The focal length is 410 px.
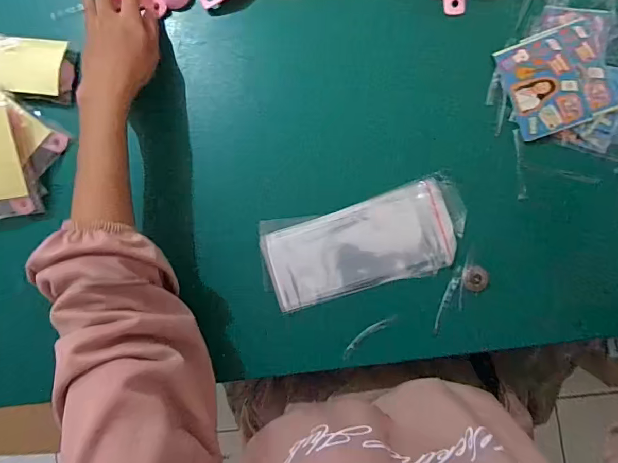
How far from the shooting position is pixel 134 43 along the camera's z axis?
0.380 m

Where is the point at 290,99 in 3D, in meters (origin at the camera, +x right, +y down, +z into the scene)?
(-0.020, -0.143, 0.438)

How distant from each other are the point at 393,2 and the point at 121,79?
27.8cm

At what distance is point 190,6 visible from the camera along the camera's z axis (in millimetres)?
431

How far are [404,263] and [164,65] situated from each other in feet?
1.068

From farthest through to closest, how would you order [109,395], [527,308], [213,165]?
[213,165]
[527,308]
[109,395]

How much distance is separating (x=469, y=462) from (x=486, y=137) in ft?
0.940

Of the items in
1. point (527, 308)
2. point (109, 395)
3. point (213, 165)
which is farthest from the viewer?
point (213, 165)

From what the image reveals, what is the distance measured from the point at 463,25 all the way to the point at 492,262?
0.236 meters

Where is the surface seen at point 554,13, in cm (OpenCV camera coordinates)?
(23.9, -21.3, 39.5)

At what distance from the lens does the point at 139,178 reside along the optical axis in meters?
0.424

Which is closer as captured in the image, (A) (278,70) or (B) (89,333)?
(B) (89,333)

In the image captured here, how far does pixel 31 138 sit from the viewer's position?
419 millimetres

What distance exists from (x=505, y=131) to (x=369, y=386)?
11.92 inches

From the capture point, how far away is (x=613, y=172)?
0.381 meters

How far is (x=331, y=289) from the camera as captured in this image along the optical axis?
397mm

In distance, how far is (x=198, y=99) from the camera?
42.4 centimetres

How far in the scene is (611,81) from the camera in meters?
0.380

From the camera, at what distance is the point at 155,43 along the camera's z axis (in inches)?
16.08

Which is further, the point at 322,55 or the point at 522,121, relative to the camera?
the point at 322,55

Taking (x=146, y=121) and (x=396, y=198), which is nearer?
(x=396, y=198)

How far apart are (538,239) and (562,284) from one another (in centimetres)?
4.7

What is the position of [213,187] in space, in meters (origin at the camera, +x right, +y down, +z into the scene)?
(-0.101, -0.047, 0.430)
